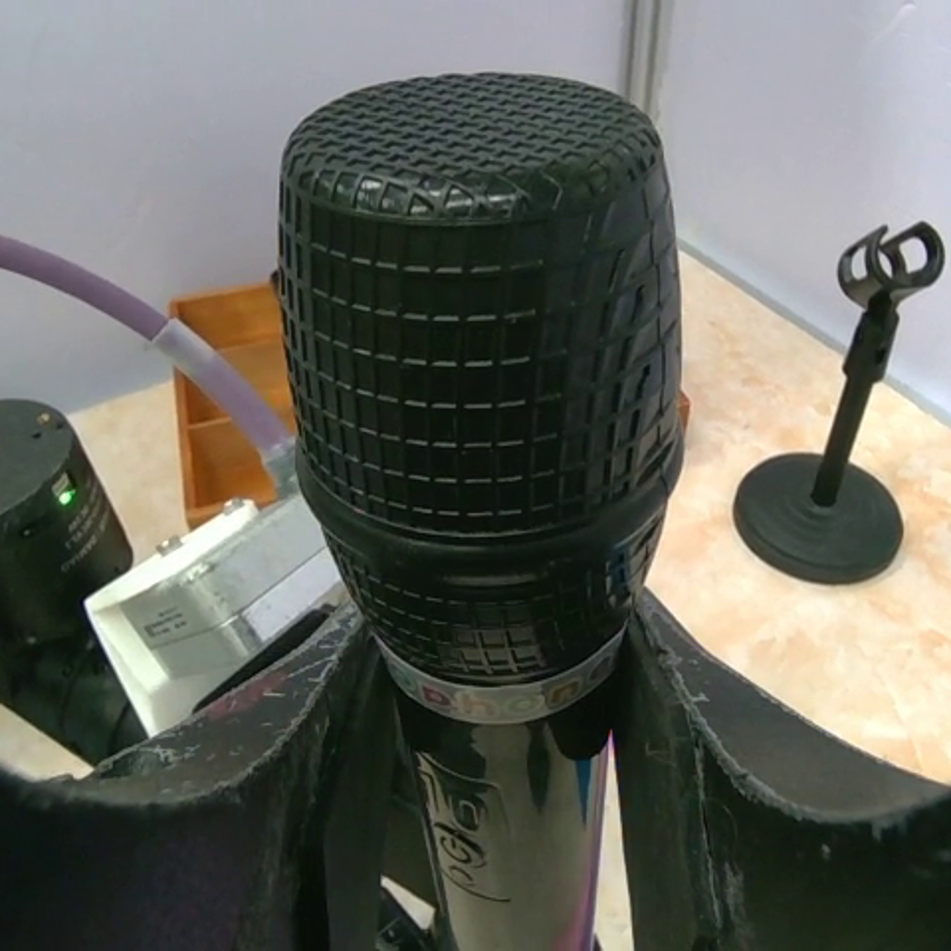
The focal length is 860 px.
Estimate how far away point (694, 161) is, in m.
0.850
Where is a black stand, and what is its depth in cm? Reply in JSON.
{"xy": [815, 514], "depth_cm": 57.3}
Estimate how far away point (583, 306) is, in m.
0.076
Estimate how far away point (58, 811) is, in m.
0.039
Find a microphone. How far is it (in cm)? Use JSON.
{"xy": [478, 207], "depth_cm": 7.0}
